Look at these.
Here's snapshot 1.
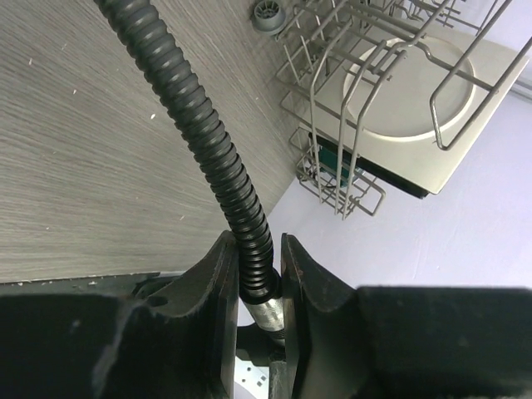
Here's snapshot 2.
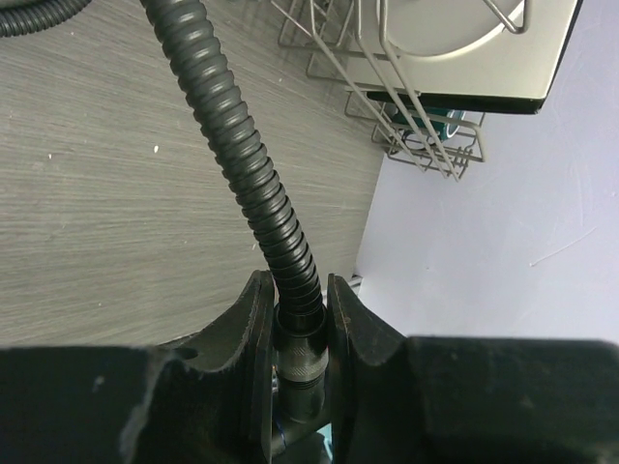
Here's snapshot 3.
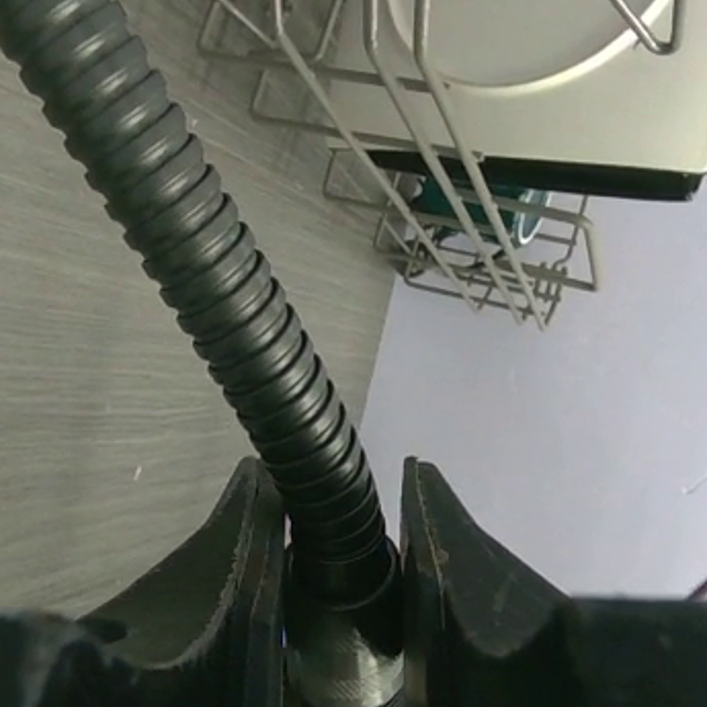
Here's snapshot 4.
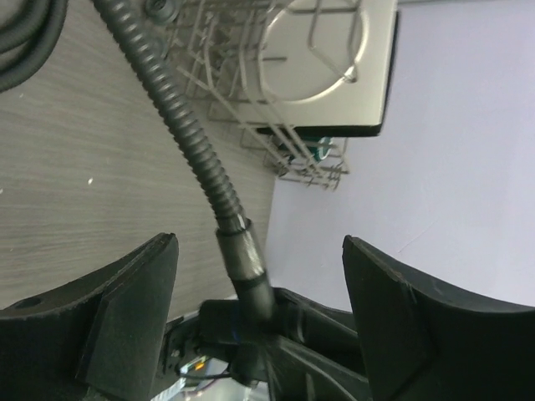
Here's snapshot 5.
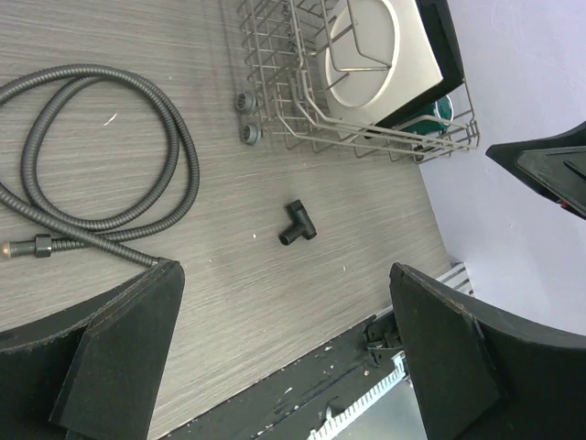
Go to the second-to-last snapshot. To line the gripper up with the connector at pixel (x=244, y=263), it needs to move 0.8 centimeters left.
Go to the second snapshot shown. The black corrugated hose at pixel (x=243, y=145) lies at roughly 9.6 centimeters from the camera.
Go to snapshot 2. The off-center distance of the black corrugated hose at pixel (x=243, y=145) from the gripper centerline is 1.4 centimeters left.
